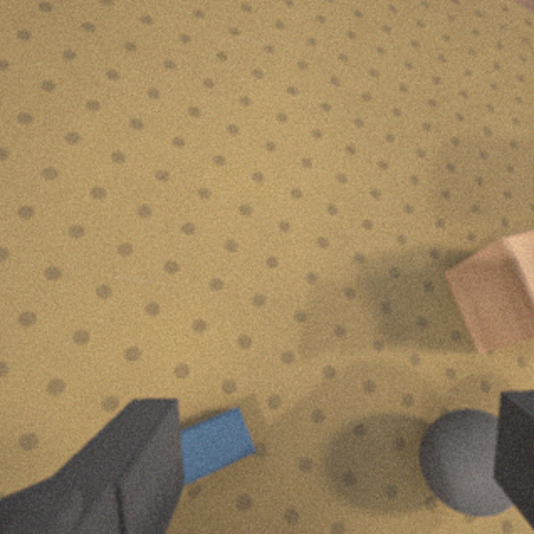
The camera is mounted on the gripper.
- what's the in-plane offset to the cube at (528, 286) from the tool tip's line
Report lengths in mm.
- 91 mm right, 22 mm up
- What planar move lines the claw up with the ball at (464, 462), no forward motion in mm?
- 54 mm right, 40 mm down
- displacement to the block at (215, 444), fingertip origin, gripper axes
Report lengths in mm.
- 41 mm left, 34 mm down, 58 mm forward
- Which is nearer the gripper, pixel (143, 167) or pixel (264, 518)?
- pixel (264, 518)
